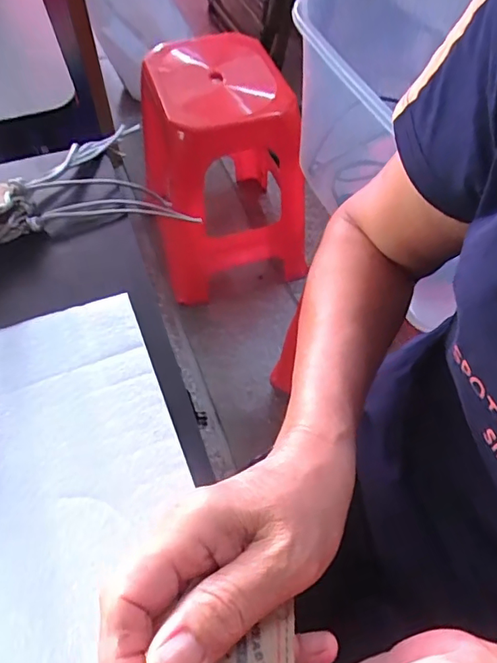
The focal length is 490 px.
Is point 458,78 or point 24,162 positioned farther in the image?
point 24,162

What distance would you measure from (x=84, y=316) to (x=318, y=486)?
0.205 metres

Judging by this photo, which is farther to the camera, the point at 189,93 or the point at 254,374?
the point at 254,374

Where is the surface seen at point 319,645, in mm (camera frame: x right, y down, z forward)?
(29, 129, 202)

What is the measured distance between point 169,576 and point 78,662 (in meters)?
0.097

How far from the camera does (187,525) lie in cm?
19.6

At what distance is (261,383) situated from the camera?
116.2 centimetres

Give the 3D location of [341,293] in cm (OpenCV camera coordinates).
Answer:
(6.4, -2.6, 34.0)

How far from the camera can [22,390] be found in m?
0.313

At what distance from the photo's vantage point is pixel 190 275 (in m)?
1.206

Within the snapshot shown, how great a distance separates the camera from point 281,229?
3.890 ft

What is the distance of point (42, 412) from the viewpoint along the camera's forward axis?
305mm

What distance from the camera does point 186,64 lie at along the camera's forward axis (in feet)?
3.516

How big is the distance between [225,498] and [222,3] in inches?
96.56

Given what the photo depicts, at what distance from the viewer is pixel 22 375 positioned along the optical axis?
1.044 feet

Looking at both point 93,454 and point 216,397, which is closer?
point 93,454

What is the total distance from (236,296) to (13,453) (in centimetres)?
103.3

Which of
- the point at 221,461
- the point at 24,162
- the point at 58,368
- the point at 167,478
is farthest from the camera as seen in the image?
the point at 221,461

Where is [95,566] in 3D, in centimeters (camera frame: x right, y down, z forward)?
(-8.0, 12.3, 25.8)

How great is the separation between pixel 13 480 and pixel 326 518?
0.182m

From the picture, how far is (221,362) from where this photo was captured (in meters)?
1.190

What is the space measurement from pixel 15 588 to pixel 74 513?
0.044 metres

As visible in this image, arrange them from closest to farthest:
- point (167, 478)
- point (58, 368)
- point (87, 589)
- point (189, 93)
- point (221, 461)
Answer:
1. point (87, 589)
2. point (167, 478)
3. point (58, 368)
4. point (189, 93)
5. point (221, 461)
